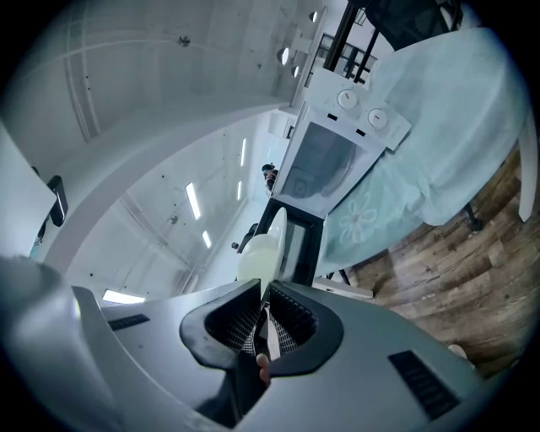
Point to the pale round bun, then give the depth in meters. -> Not in frame
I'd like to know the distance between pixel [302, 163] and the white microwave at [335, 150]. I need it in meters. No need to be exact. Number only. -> 0.10
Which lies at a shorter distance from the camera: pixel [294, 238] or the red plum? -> Not in view
